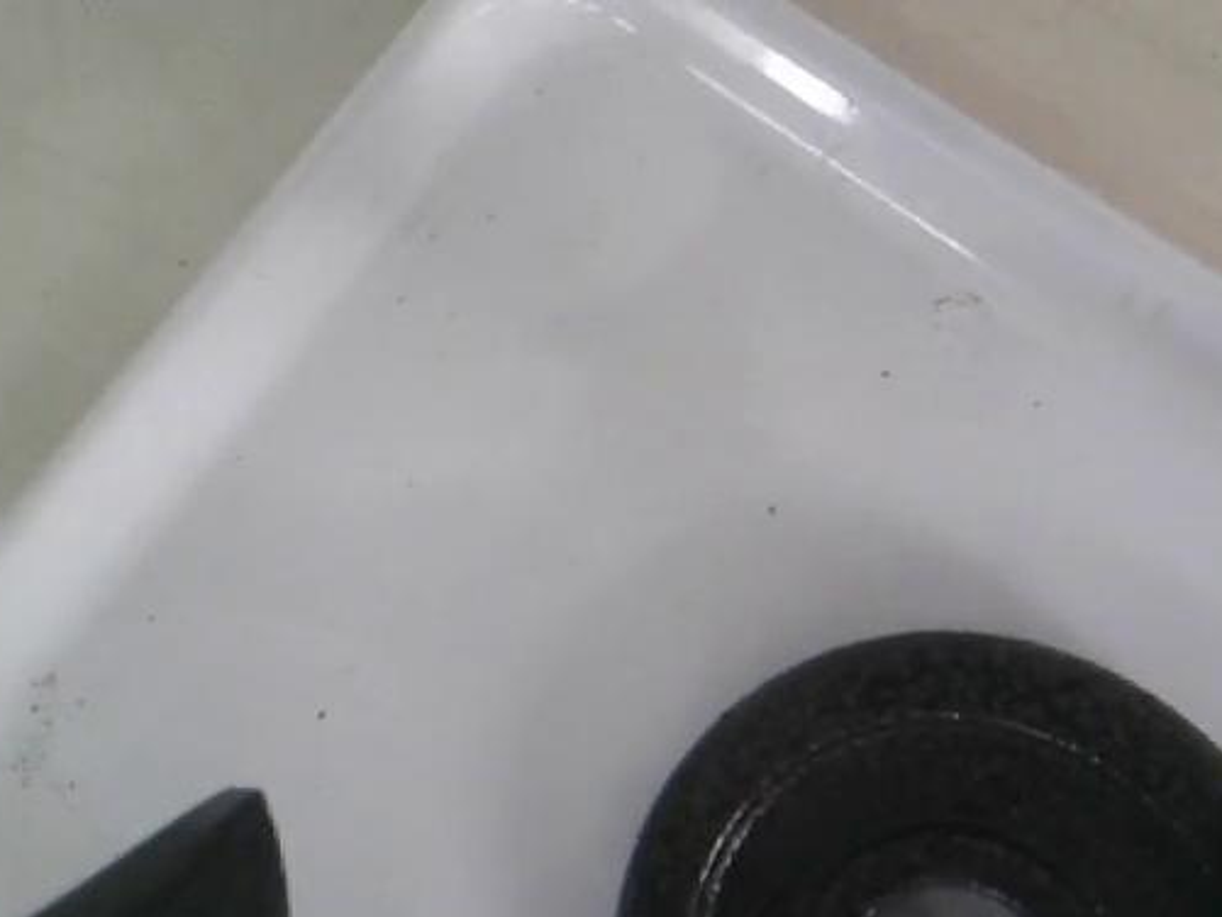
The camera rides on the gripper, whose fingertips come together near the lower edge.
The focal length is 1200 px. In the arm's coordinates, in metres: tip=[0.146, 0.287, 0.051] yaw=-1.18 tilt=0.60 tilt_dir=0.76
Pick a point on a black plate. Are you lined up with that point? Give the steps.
Black plate: at (769, 881)
Spot straight below the gripper: (819, 847)
Offset right in the picture ~ -0.007 m
Offset up in the picture ~ -0.004 m
Picture right, in the arm's axes = (cos(yaw), sin(yaw)) = (cos(-1.18), sin(-1.18)) = (0.381, -0.925)
Picture up, in the arm's axes = (-sin(yaw), cos(yaw)) = (0.925, 0.381)
Move = offset right * picture right + offset up * picture up = -0.007 * (0.381, -0.925) + (-0.004) * (0.925, 0.381) = (-0.006, 0.005) m
Target = tip + move = (0.146, 0.287) + (-0.006, 0.005) = (0.140, 0.292) m
Length of the move = sqrt((-0.006)**2 + 0.005**2) = 0.008 m
Lined up (within 0.02 m)? 0.008 < 0.02, so yes
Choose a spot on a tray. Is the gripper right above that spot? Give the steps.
Tray: at (452, 369)
Spot straight below the gripper: (819, 847)
Offset right in the picture ~ -0.064 m
Offset up in the picture ~ 0.075 m
Picture right, in the arm's axes = (cos(yaw), sin(yaw)) = (cos(-1.18), sin(-1.18)) = (0.381, -0.925)
Picture up, in the arm's axes = (-sin(yaw), cos(yaw)) = (0.925, 0.381)
Move = offset right * picture right + offset up * picture up = -0.064 * (0.381, -0.925) + 0.075 * (0.925, 0.381) = (0.045, 0.088) m
Target = tip + move = (0.146, 0.287) + (0.045, 0.088) = (0.191, 0.375) m
Length of the move = sqrt(0.045**2 + 0.088**2) = 0.099 m
Lined up (within 0.02 m)? 0.099 >= 0.02, so no
